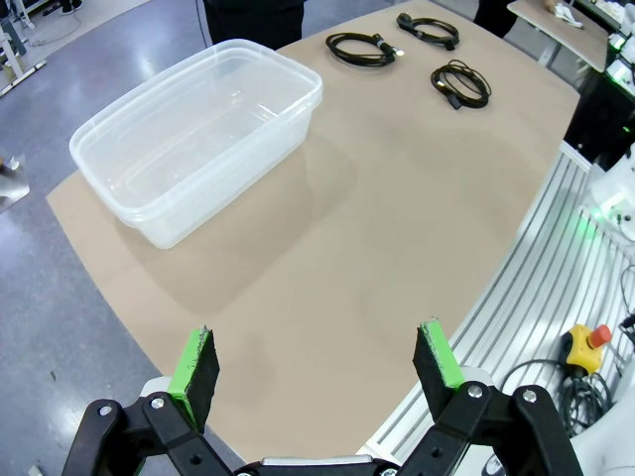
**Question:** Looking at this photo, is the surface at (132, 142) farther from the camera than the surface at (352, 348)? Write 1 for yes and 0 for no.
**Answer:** 1

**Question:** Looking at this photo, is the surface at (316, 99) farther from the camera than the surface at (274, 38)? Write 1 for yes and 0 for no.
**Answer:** 0

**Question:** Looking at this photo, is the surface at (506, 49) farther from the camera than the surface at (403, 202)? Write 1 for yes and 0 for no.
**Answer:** 1

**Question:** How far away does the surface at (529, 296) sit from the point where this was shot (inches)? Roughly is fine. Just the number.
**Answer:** 25

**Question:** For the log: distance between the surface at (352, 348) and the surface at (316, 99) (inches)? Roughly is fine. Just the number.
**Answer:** 13

